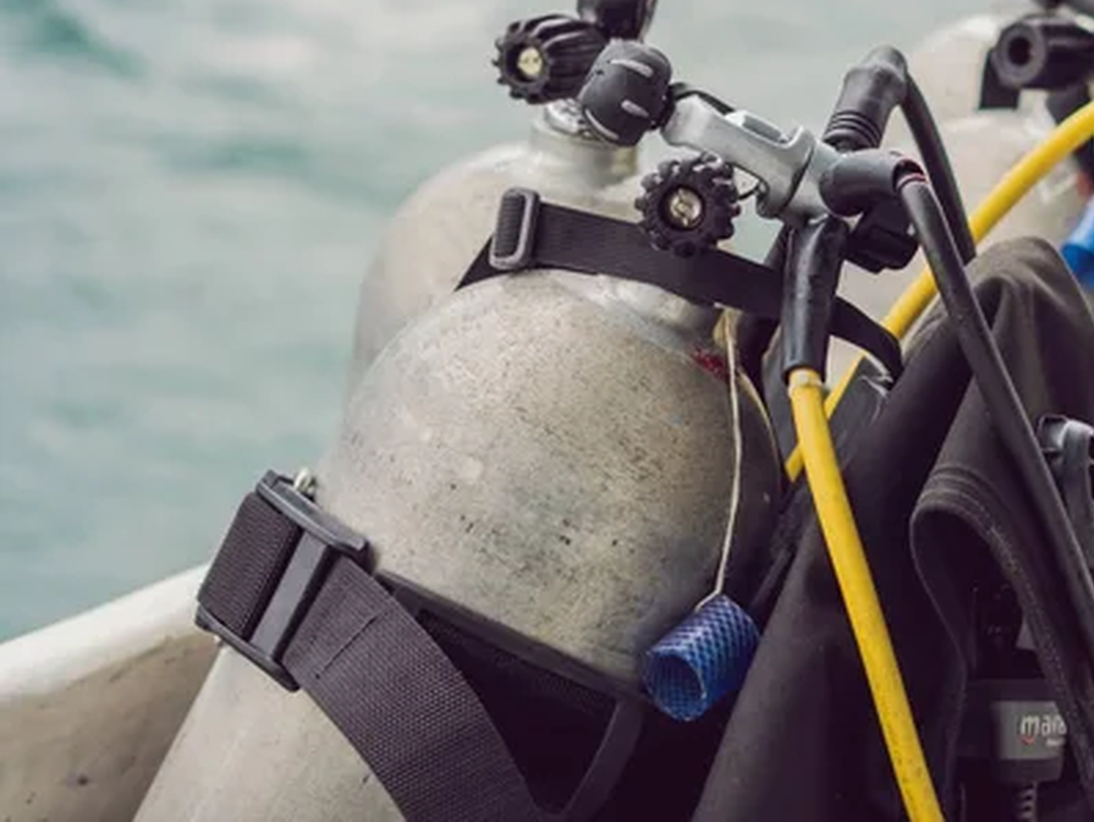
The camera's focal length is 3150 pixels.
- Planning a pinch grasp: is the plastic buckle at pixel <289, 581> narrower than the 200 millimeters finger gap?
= yep
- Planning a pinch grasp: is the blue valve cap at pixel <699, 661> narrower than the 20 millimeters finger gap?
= nope
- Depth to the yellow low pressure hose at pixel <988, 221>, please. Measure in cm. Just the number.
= 157.5
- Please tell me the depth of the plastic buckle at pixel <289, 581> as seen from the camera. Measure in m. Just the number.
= 1.353
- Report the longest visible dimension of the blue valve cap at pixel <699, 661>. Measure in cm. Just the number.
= 5.4
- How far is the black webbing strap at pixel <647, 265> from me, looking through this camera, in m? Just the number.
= 1.379
